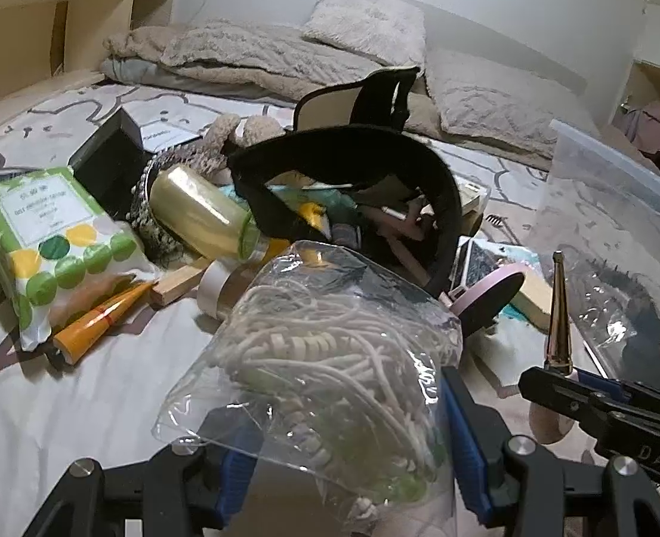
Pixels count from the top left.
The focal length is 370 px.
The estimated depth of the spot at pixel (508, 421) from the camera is 25 centimetres.
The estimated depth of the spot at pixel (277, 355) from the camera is 10 centimetres.
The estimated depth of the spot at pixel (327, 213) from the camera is 31 centimetres.
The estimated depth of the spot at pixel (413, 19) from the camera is 98 centimetres.
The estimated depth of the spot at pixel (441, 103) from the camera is 95 centimetres.
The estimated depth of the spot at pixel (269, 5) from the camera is 106 centimetres.
